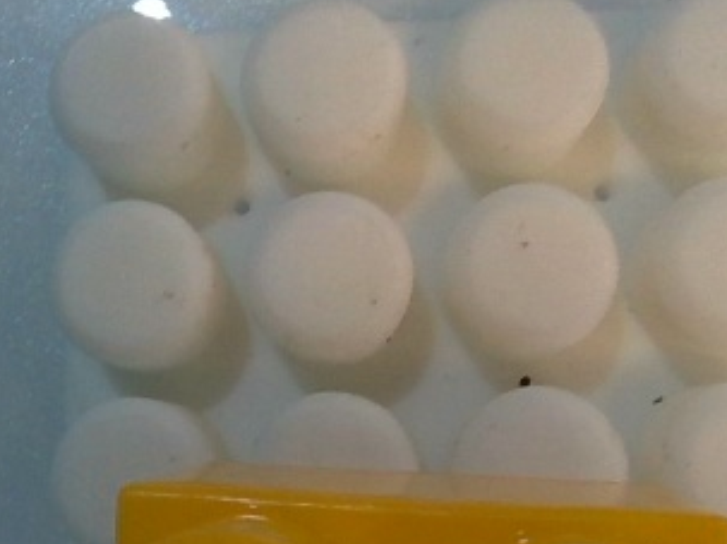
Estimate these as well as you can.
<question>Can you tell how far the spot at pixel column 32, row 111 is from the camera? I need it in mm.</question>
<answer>182 millimetres</answer>
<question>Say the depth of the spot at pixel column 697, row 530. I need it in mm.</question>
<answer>86 millimetres</answer>
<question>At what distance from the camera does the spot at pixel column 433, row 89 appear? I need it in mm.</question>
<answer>163 millimetres</answer>
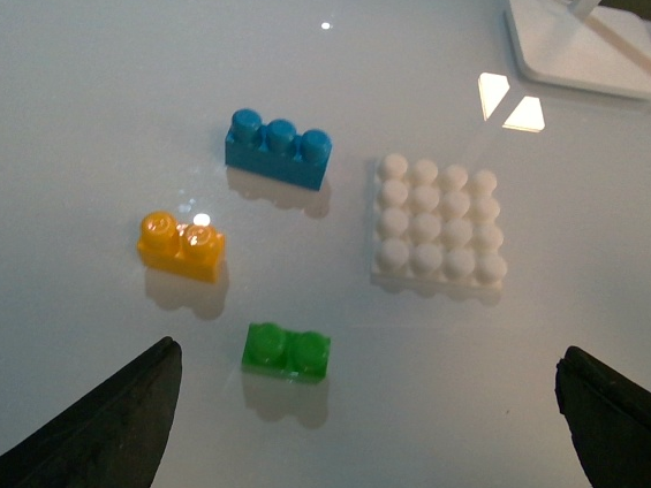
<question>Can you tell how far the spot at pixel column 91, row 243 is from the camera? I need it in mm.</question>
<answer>382 millimetres</answer>
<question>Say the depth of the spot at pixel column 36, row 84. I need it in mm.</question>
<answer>447 millimetres</answer>
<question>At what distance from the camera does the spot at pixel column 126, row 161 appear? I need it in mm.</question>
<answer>424 millimetres</answer>
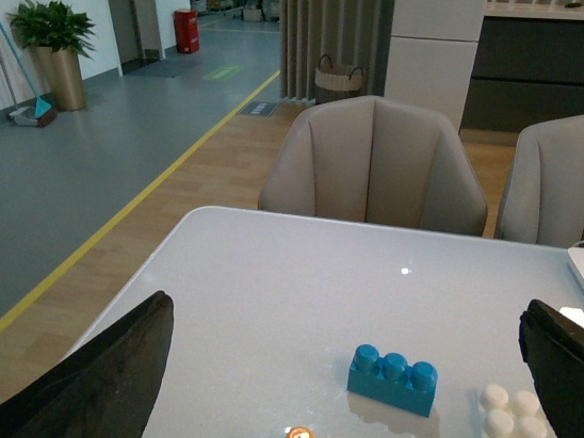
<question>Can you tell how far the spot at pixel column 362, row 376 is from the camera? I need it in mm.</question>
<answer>461 millimetres</answer>
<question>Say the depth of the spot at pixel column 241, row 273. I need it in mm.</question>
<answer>690 millimetres</answer>
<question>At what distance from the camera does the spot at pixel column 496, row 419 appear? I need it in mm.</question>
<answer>425 millimetres</answer>
